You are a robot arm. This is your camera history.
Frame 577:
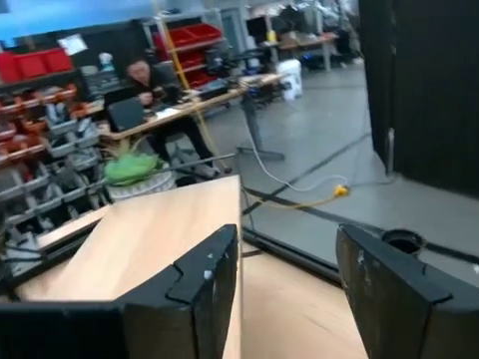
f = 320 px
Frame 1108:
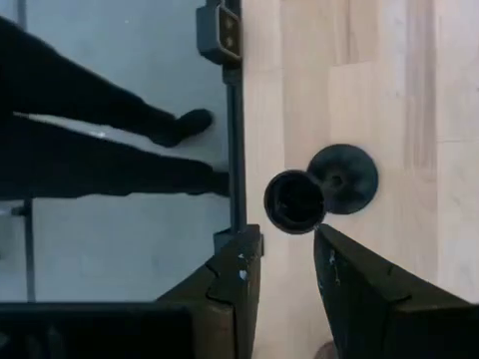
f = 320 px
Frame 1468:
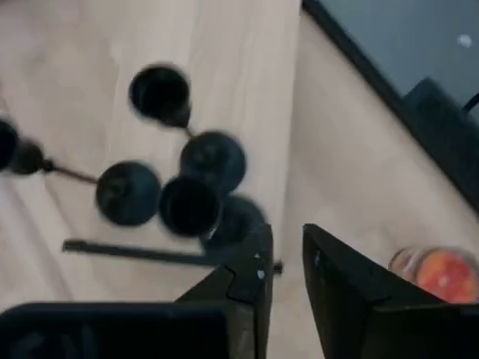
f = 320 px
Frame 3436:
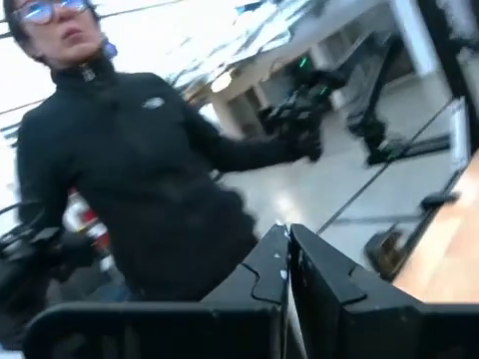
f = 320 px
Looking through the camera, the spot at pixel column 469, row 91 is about 0.6 m away.
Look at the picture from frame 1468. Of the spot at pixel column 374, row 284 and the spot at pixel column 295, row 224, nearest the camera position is the spot at pixel column 374, row 284.
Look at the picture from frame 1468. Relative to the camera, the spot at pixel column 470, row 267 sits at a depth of 0.4 m.
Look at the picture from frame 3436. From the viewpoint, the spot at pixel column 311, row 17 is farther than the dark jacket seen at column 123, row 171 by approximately 4.3 m.
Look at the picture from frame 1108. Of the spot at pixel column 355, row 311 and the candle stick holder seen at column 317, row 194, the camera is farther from the candle stick holder seen at column 317, row 194.
